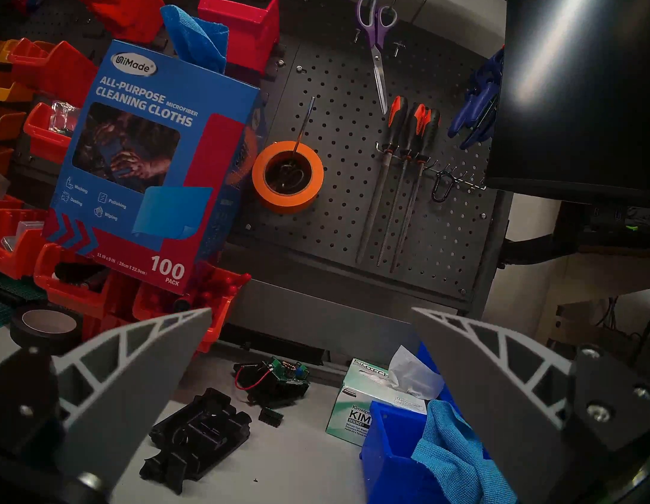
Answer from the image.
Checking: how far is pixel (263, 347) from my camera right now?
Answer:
23.2 inches
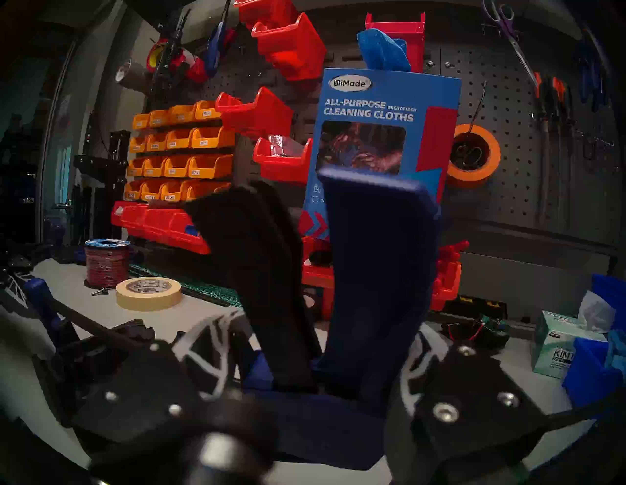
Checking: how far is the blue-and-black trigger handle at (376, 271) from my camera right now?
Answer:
2.4 inches
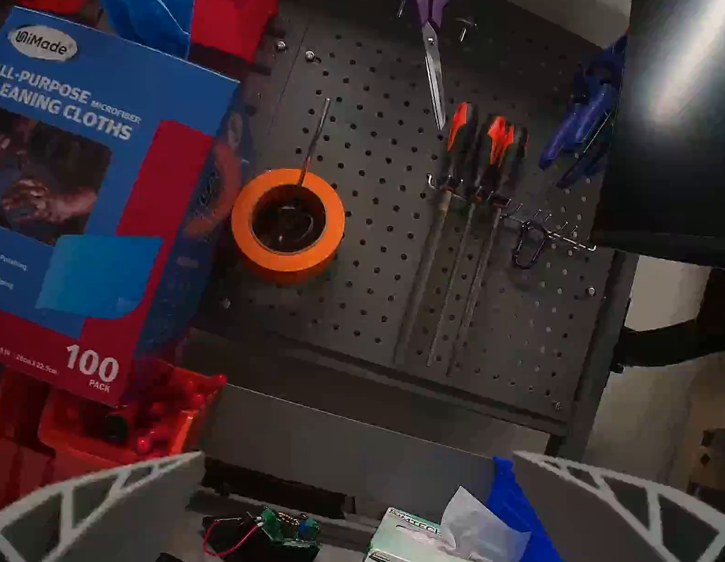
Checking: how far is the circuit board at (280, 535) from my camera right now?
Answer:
15.1 inches
